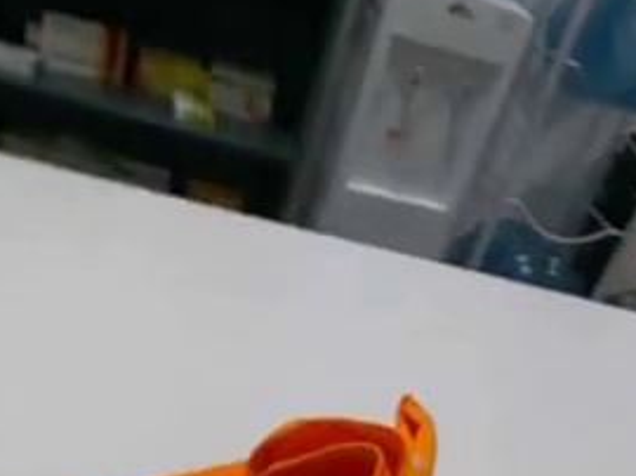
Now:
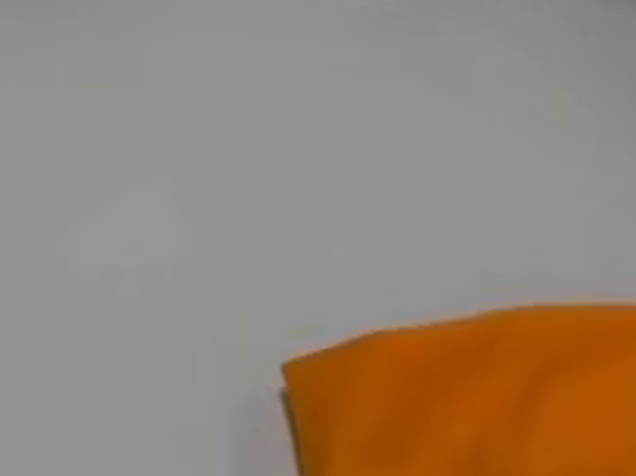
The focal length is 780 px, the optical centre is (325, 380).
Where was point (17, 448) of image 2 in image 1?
out of view
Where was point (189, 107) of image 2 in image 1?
[185, 357]
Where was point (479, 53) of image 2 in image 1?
[459, 346]
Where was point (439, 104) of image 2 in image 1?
[402, 385]
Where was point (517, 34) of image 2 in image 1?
[503, 334]
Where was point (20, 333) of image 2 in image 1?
out of view
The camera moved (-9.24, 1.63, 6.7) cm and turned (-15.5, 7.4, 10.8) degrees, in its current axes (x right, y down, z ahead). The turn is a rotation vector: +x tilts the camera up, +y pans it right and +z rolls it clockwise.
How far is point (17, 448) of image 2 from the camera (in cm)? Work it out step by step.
Same point in image 1: out of view, so can't triangulate
Depth ≈ 23.7 cm
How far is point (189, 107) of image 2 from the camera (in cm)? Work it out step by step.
Same point in image 1: (185, 357)
Lens distortion: small
Without the rotation = (185, 357) rotated by (15.5, -7.4, -10.8) degrees = (47, 175)
Shift in x = 47 − 189 = -142 px
Pixels from centre = 47 − 325 = -278 px
Depth = (focal length × move right − pixels from centre × move ahead) / shift = (780 × (-9.24) − (-278) × 6.7) / (-142) = (-7207.2 − (-1862.6)) / (-142) = -5344.6 / (-142) = 37.6 cm
